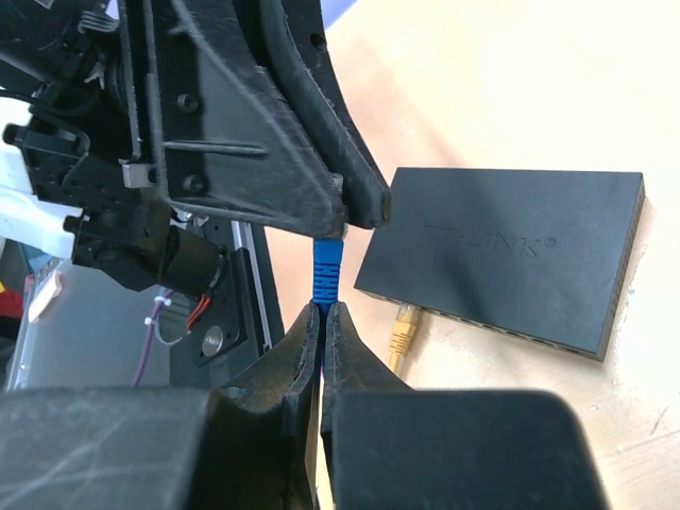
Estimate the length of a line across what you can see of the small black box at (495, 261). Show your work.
True span: about 9.9 cm
Edge pixels: (478, 324), (522, 170)
Span in the image = sqrt((522 - 478)^2 + (324 - 170)^2) = 160 px
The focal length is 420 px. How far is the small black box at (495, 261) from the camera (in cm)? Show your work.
Depth = focal length * true span / span in the image = 420 * 9.9 / 160 = 26.0 cm
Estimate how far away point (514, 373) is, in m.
0.24
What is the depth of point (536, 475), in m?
0.03
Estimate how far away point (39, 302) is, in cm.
75.8
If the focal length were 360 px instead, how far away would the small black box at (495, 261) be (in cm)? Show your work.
Depth = focal length * true span / span in the image = 360 * 9.9 / 160 = 22.3 cm
